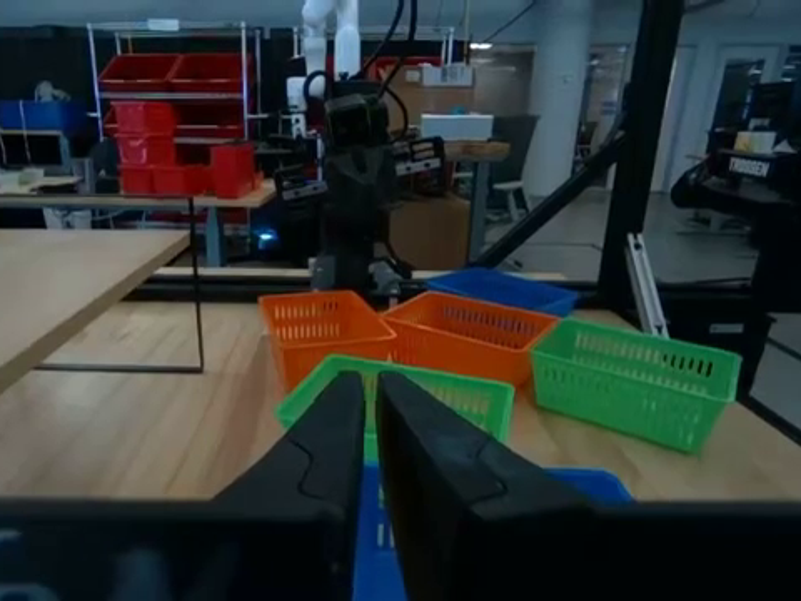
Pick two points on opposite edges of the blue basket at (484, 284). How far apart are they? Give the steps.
Physical size ~ 16.9 cm
Edges: (441, 275), (575, 303)
Size in pixels = sqrt((575 - 441)**2 + (303 - 275)**2) = 137 px
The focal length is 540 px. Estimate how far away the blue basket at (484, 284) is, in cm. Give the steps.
Depth = focal length * physical size / size in pixels = 540 * 16.9 / 137 = 66.6 cm
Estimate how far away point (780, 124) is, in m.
4.686
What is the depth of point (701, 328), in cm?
77.2
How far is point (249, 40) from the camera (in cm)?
435.8
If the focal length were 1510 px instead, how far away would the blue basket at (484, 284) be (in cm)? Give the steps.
Depth = focal length * physical size / size in pixels = 1510 * 16.9 / 137 = 186.3 cm
